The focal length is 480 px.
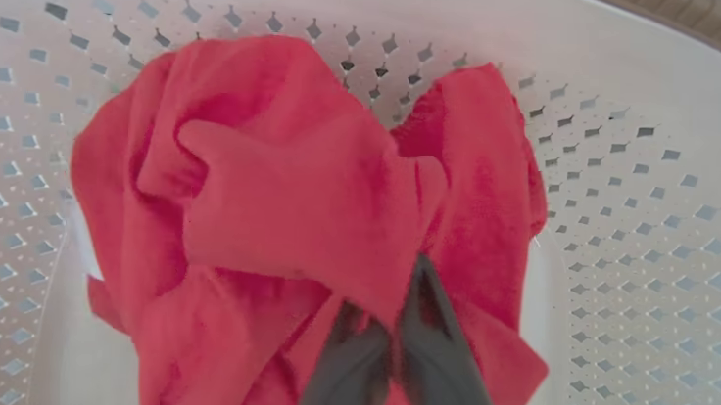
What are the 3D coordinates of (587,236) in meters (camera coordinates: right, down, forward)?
(0.092, 0.014, 0.188)

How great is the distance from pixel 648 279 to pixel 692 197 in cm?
3.7

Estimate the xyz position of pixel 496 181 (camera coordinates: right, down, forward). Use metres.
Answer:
(0.035, -0.005, 0.121)

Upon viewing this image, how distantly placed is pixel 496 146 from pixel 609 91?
0.047 m

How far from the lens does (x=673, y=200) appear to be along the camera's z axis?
0.149 metres

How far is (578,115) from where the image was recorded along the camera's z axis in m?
0.152

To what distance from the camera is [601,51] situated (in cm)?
12.2

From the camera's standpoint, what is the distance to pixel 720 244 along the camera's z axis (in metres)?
0.139

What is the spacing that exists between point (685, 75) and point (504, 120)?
0.051 m

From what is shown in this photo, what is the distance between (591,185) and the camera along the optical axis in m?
0.174

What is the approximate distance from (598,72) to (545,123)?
1.27 inches

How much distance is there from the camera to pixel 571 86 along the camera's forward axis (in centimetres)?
13.9

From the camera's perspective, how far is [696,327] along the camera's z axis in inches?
5.86

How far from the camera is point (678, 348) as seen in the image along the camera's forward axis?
0.156 m

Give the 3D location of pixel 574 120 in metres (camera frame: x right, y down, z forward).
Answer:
(0.072, -0.027, 0.155)

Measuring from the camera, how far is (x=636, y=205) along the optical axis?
0.531 ft
